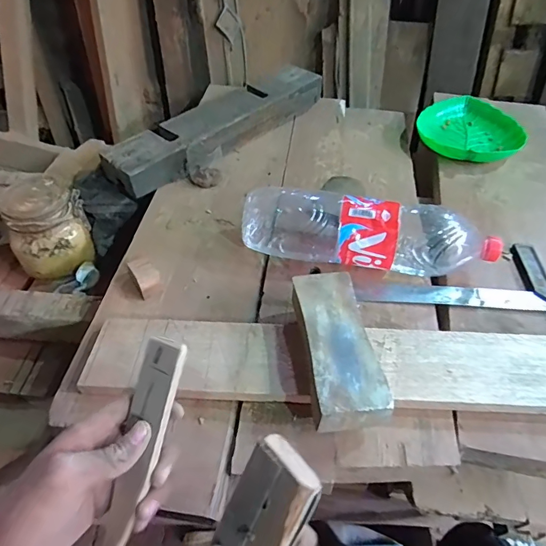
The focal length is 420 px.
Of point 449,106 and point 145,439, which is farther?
point 449,106

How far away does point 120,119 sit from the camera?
97.7 centimetres

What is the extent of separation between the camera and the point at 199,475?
0.387 m

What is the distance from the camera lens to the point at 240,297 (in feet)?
1.719

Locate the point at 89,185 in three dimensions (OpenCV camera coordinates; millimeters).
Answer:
(-302, -144, 693)

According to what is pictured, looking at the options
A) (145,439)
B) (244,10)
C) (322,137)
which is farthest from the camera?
(244,10)

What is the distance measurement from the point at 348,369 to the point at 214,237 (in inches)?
11.60

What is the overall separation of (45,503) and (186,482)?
0.165 m

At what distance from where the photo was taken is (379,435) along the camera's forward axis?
40.7 cm

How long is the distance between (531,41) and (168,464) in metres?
1.130

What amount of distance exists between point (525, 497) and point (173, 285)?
1.578 feet

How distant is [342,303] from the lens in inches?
17.36

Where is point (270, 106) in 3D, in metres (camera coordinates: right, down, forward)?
(-0.005, -0.291, 0.736)

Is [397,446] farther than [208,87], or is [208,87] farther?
[208,87]

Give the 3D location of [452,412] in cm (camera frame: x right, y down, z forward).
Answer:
(18.0, 14.0, 42.2)

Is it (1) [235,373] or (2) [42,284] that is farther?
(2) [42,284]

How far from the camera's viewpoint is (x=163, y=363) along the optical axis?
296 millimetres

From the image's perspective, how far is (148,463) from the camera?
11.06 inches

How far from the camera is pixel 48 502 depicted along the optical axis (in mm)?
237

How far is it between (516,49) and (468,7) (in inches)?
5.76

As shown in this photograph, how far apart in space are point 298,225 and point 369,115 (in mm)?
408

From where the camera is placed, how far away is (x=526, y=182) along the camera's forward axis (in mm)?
693

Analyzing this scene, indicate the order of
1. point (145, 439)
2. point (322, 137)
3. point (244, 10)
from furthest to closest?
point (244, 10), point (322, 137), point (145, 439)
